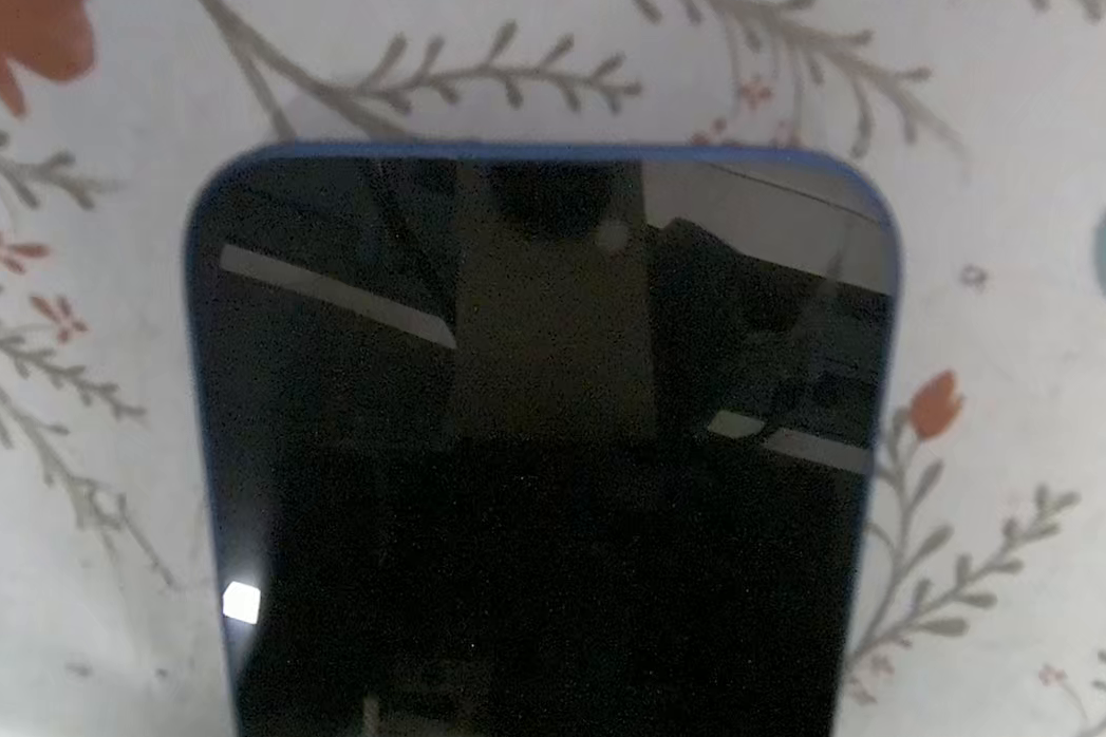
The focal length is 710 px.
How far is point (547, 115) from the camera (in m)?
0.074
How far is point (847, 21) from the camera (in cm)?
7.2
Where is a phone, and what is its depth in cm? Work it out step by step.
Position in the image: (420, 352)
Edge pixels: (221, 584), (853, 584)
Span in the image = 853 - 221 = 632 px
Physical span ≈ 7.0 cm
Depth = focal length * physical span / span in the image = 710 * 7.0 / 632 = 7.9 cm
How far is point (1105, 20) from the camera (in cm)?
7.2
